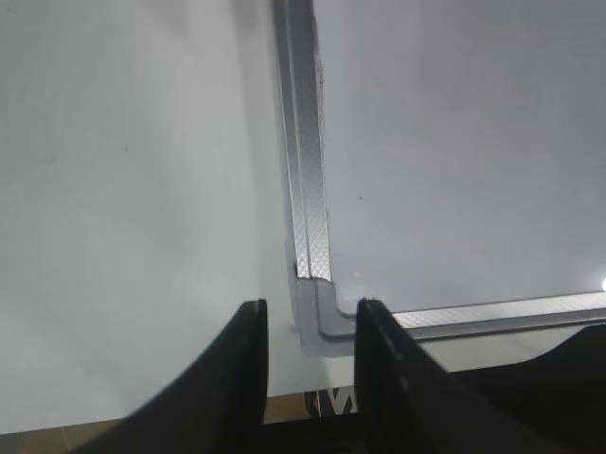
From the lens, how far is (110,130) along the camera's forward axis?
0.257 meters

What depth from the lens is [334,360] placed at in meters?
0.318

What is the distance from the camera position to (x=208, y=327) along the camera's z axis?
0.302 metres

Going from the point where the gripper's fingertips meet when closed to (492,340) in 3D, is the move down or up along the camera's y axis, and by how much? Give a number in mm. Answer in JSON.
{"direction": "down", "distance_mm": 51}

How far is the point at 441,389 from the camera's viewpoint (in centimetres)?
7.9

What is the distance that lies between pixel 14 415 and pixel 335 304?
8.98 inches

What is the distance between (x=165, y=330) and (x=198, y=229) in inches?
2.90

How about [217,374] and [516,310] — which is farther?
[516,310]

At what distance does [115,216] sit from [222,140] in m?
0.078

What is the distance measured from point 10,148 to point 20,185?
0.070 feet

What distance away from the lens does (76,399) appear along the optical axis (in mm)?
313

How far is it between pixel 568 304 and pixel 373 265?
5.06 inches

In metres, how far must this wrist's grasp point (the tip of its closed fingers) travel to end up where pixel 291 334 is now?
0.194

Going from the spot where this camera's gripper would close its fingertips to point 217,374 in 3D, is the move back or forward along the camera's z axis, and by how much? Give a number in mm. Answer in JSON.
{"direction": "back", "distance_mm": 38}

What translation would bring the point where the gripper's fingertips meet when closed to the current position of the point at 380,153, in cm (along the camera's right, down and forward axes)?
(4.2, -6.9, 14.7)

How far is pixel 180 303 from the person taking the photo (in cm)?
29.5

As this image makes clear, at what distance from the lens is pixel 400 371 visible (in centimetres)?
8.4

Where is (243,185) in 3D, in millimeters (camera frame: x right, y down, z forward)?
(-35, -15, 272)

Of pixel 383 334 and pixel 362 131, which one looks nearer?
pixel 383 334

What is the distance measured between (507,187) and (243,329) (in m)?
0.231

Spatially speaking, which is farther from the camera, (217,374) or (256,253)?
(256,253)

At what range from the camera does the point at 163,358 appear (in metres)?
0.308

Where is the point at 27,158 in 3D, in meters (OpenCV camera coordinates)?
(-0.151, -0.029, 0.258)

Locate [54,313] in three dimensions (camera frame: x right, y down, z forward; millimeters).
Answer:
(-154, 63, 290)

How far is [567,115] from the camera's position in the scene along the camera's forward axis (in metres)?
0.268
